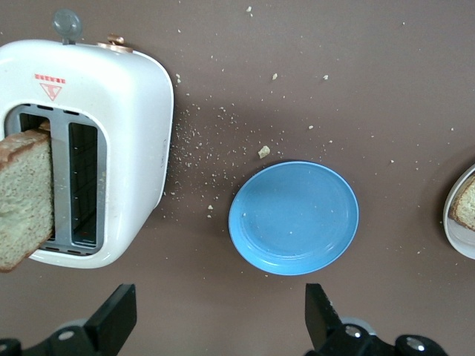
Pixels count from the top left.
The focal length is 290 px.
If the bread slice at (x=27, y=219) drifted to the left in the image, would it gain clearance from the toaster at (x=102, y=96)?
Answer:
Yes.
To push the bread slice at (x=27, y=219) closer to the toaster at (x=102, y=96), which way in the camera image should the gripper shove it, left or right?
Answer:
Right.
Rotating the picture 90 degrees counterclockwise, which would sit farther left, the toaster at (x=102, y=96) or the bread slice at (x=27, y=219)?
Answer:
The toaster.
